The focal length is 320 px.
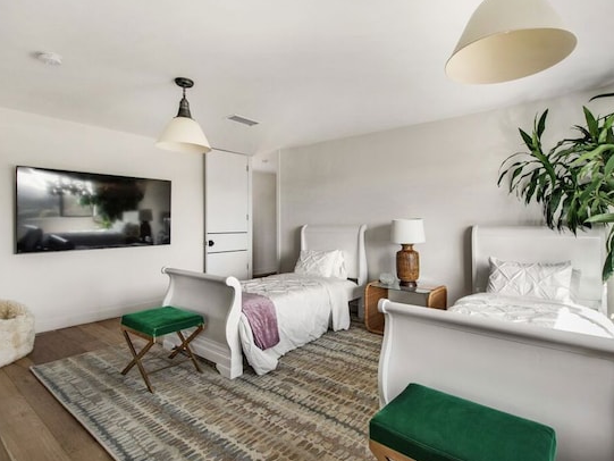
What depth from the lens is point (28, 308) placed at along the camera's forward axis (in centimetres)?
361

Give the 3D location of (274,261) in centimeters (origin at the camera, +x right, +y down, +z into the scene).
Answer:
(-82, 79, 818)

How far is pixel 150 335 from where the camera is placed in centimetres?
245

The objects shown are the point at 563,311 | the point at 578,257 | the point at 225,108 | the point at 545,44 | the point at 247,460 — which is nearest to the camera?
the point at 545,44

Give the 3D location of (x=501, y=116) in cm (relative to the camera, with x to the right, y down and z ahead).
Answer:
(209, -123, 337)

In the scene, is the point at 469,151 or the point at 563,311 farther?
the point at 469,151

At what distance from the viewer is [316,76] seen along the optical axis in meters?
2.72

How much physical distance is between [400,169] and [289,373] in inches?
109

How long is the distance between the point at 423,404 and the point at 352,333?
2.50 metres

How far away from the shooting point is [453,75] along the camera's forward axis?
1455mm

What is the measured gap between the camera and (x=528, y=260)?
10.2ft

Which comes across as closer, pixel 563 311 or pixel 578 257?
pixel 563 311

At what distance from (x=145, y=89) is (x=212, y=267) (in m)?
2.93

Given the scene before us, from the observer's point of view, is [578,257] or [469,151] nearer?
[578,257]

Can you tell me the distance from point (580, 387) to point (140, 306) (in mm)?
4811

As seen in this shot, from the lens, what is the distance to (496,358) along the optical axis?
1383mm

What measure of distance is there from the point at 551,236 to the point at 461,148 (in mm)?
1315

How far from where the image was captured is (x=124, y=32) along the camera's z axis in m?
2.14

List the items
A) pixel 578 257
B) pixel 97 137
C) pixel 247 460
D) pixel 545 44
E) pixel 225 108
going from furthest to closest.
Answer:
pixel 97 137
pixel 225 108
pixel 578 257
pixel 247 460
pixel 545 44

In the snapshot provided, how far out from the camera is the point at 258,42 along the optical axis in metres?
2.22

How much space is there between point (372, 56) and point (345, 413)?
8.46 ft

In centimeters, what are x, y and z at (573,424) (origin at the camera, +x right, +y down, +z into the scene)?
(103, 75, 121)

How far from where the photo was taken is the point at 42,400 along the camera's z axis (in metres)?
2.40
